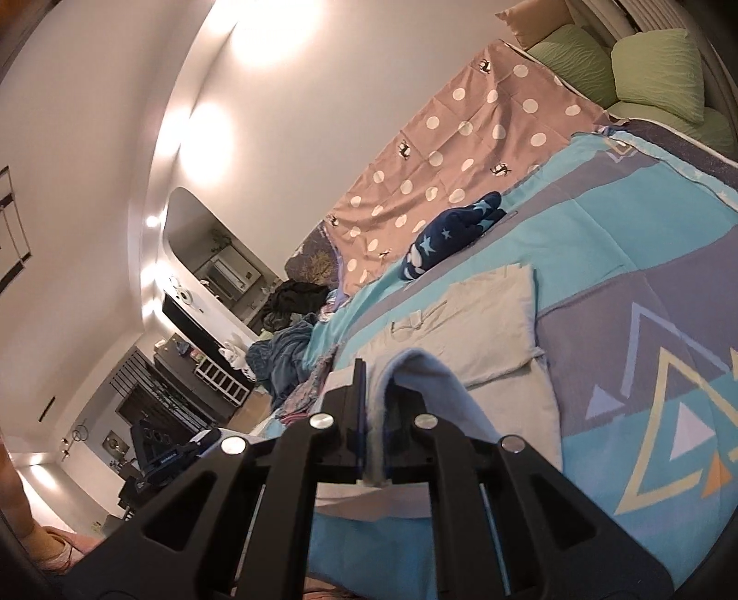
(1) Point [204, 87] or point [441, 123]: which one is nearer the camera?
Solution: Point [441, 123]
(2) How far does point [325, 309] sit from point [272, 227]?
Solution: 3.0 ft
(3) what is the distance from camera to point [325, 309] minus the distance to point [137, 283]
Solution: -4.5 ft
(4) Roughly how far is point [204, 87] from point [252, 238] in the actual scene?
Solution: 4.3 ft
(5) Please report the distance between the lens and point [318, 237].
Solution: 5.6 ft
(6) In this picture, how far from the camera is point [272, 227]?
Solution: 6.6 ft
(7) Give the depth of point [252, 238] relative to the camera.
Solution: 7.0 ft
